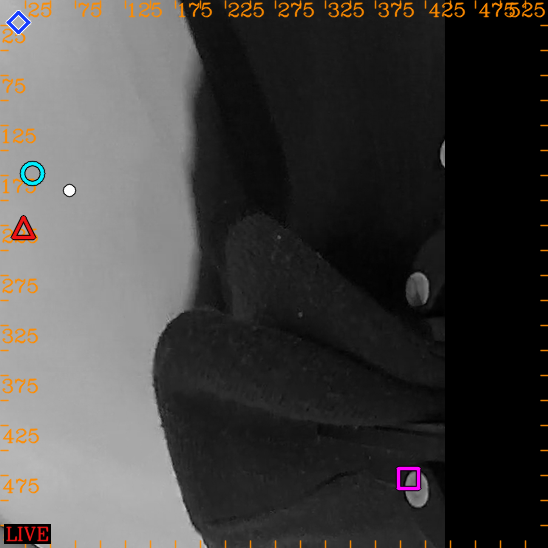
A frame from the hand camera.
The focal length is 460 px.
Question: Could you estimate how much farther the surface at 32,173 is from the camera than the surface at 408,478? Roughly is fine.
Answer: about 13 cm

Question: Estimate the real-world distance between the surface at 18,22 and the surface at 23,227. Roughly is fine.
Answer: about 11 cm

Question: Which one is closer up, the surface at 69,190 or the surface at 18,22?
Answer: the surface at 18,22

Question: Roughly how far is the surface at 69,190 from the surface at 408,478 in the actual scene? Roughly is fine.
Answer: about 18 cm

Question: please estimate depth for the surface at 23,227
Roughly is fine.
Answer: about 23 cm

